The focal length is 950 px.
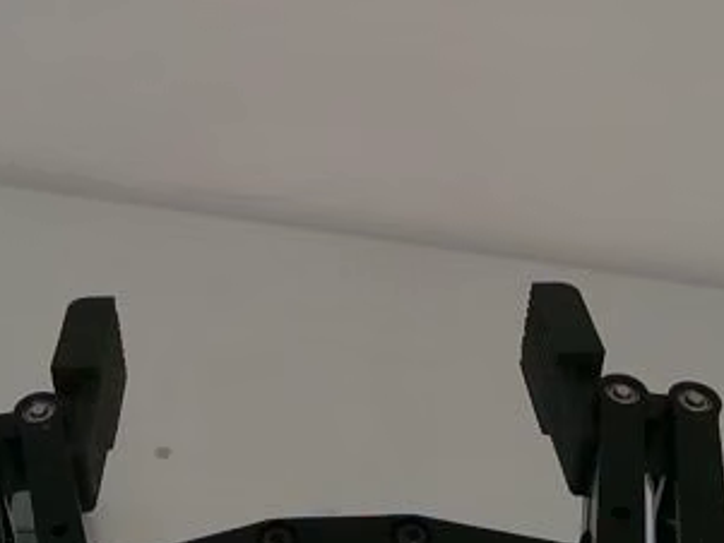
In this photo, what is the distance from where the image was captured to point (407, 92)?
43.7 cm

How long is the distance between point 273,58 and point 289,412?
16.7 centimetres

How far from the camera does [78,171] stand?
1.647 ft

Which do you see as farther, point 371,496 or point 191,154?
point 191,154

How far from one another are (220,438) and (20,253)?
6.04 inches

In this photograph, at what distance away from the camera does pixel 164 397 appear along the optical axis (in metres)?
0.385

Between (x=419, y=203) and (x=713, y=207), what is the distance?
5.30 inches

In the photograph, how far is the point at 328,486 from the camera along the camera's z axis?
35.4 centimetres

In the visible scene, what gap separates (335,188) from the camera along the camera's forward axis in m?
0.476

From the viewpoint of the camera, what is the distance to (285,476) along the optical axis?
1.168 ft

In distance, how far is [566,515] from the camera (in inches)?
13.59

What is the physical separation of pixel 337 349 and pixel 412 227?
3.51 inches

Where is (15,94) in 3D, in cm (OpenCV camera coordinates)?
(-18.2, -9.3, 48.0)

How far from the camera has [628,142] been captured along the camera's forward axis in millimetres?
430

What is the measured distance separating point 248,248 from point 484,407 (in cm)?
14.7

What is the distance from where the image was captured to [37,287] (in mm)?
428

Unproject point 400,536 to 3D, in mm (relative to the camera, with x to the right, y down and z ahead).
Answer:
(4, 32, 118)

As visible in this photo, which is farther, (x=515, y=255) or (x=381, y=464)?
(x=515, y=255)

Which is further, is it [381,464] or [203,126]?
[203,126]

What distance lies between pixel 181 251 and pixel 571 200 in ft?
0.620

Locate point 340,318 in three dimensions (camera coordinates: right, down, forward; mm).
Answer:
(-11, 21, 438)
